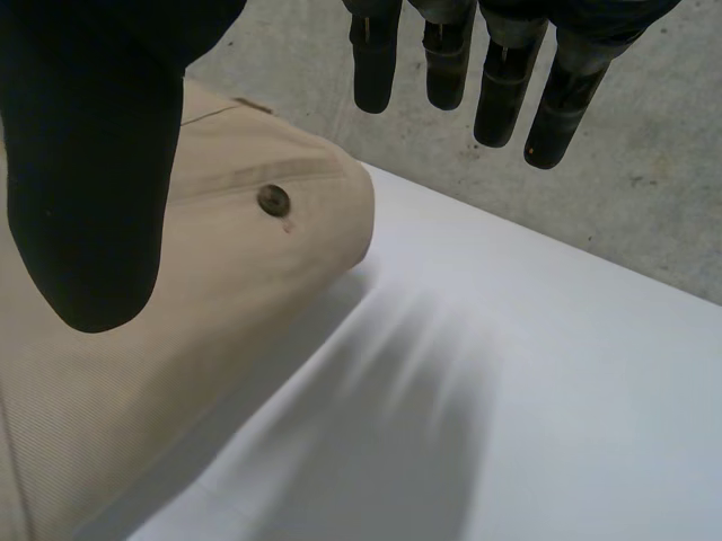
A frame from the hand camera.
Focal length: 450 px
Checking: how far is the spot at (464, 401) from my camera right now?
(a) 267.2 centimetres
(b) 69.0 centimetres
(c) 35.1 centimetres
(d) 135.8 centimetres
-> (c)
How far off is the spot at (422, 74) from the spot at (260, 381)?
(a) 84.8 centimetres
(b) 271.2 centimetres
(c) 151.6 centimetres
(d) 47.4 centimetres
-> (d)
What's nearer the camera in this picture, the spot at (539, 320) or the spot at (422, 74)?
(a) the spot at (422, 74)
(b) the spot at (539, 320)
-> (b)
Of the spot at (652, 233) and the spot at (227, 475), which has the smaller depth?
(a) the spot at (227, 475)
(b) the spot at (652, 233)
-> (a)
